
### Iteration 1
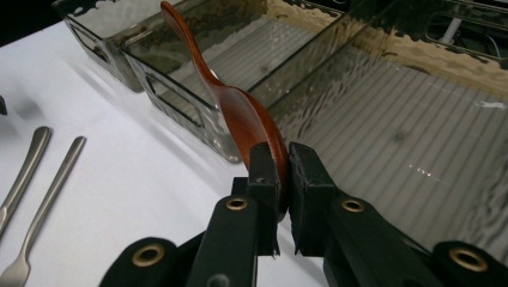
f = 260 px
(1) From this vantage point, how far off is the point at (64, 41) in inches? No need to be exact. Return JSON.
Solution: {"result_in": 17}
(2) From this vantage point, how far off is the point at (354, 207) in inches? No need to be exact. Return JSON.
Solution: {"result_in": 3}
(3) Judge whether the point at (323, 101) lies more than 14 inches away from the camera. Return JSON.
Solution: {"result": false}

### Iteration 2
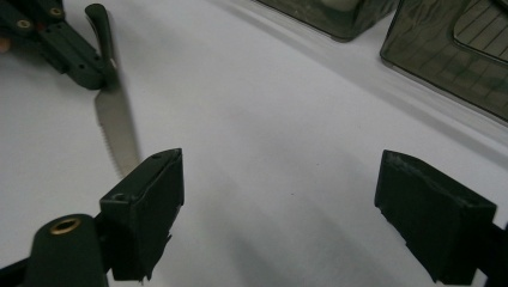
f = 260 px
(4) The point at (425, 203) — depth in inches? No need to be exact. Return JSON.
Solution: {"result_in": 3}
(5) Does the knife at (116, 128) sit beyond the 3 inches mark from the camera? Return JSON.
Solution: {"result": true}
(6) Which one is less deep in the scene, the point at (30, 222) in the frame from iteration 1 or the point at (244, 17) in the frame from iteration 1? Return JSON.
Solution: {"result": "point at (30, 222) in the frame from iteration 1"}
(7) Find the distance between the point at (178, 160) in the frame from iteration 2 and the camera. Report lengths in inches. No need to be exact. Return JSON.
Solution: {"result_in": 3}
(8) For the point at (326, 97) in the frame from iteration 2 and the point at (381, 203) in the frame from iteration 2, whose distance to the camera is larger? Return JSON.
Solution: {"result": "point at (326, 97) in the frame from iteration 2"}
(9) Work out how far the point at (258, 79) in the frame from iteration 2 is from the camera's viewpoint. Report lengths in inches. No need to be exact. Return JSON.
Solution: {"result_in": 7}
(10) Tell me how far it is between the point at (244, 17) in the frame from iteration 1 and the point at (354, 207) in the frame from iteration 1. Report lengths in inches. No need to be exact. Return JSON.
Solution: {"result_in": 15}
